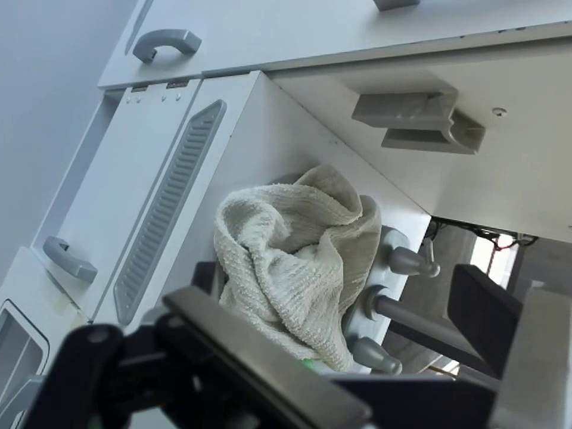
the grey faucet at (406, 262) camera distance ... 17.6 inches.
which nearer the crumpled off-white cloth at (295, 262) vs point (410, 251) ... The crumpled off-white cloth at (295, 262).
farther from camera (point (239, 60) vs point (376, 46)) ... Point (239, 60).
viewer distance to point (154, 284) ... 12.4 inches.
